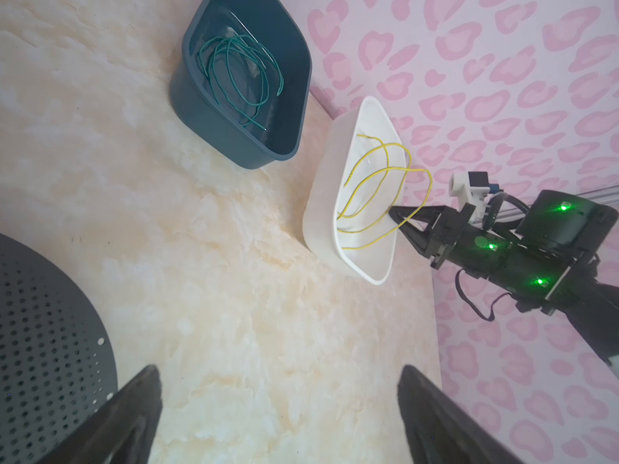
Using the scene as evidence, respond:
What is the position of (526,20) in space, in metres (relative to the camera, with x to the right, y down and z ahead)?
(0.339, -0.312, 0.459)

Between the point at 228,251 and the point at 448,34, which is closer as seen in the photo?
the point at 228,251

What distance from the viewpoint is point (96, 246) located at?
196mm

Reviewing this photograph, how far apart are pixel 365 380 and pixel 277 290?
0.824 ft

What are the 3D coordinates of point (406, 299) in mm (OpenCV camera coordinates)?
(237, 158, 687)

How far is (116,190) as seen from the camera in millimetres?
216

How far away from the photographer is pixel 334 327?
16.88 inches

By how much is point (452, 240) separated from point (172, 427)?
378 millimetres

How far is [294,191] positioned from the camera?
0.419m

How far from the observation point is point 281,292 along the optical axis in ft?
1.154

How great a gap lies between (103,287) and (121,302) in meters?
0.019

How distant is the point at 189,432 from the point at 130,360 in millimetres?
86

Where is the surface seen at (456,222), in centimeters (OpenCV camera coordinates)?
(19.7, -1.2, 38.3)

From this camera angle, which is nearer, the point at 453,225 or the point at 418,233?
the point at 453,225

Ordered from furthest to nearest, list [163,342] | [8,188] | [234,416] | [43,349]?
[234,416] > [163,342] > [8,188] > [43,349]

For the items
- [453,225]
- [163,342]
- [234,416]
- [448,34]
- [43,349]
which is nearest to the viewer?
[43,349]

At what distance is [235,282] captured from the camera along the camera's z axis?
29.7 centimetres

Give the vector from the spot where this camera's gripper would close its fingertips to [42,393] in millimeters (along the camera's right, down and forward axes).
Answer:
(-123, 26, 23)

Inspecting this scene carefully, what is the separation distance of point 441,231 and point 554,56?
0.383 metres

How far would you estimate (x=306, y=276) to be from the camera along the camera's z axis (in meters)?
0.400

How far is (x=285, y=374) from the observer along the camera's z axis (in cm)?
32.9

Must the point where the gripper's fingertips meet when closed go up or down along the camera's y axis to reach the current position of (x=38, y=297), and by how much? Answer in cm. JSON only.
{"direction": "up", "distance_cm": 1.8}

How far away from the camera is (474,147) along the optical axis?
0.672 metres

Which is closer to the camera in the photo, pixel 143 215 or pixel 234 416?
pixel 143 215

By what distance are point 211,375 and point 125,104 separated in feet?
0.876

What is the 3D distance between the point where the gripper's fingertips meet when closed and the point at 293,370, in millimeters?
274

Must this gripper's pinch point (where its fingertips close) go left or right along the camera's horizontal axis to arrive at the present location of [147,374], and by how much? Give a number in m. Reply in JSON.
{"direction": "left", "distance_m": 0.041}
